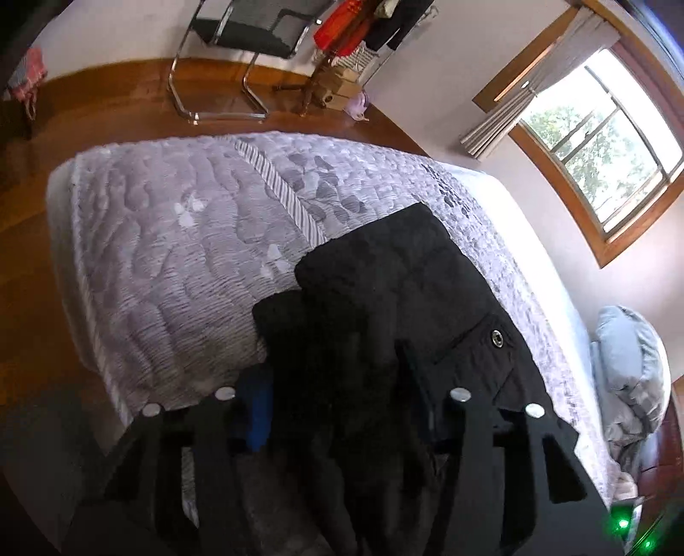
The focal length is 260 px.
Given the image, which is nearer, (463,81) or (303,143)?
(303,143)

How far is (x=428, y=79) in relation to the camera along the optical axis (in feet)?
5.28

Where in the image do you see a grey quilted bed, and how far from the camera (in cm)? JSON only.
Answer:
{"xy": [170, 239], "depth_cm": 12.2}

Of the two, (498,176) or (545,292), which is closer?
(545,292)

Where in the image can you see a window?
(599, 128)

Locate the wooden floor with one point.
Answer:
(106, 107)

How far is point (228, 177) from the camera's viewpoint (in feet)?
0.56

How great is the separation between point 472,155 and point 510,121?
0.42 metres

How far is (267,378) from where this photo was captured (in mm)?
82

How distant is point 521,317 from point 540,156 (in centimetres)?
177.2

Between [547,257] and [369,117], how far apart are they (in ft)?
6.17

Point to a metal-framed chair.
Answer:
(252,34)

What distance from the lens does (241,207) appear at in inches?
6.35

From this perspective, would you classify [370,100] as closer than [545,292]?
No

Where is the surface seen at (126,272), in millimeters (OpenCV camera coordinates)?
(-108, -4, 100)

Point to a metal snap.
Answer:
(496, 337)

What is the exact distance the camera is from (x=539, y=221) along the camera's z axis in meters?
1.49

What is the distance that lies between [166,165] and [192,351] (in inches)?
5.29

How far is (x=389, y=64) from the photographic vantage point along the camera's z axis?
5.658 feet

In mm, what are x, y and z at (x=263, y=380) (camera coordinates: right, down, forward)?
(-26, 34, 80)

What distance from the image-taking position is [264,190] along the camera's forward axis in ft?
0.59

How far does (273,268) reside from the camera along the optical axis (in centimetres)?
15.1
